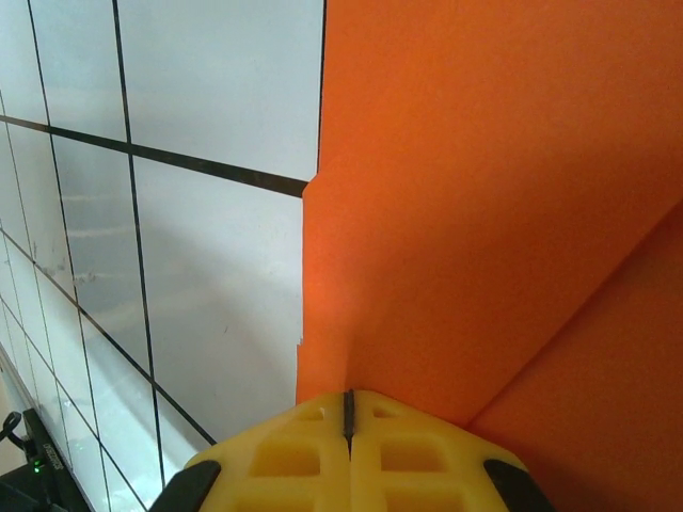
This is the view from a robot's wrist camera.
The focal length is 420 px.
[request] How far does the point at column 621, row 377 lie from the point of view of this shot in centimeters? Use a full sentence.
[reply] From the viewpoint of this photo, the point at column 621, row 377 is 5.7 centimetres away.
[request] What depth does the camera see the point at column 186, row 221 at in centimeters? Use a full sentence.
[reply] The range from the camera to the point at column 186, row 221 is 13.4 centimetres.
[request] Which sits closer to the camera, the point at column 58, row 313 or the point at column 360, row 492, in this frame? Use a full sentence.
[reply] In this photo, of the point at column 58, row 313 and the point at column 360, row 492, the one closer to the camera is the point at column 360, row 492.
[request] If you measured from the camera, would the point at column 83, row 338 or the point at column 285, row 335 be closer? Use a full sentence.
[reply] Comparing the point at column 83, row 338 and the point at column 285, row 335, the smaller distance from the camera belongs to the point at column 285, row 335.
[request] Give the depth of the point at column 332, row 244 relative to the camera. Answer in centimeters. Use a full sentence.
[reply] Seen from the camera, the point at column 332, row 244 lies at a depth of 8.9 centimetres.
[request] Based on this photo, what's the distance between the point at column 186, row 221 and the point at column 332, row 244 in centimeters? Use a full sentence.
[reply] The point at column 332, row 244 lies at a distance from the point at column 186, row 221 of about 6.6 centimetres.
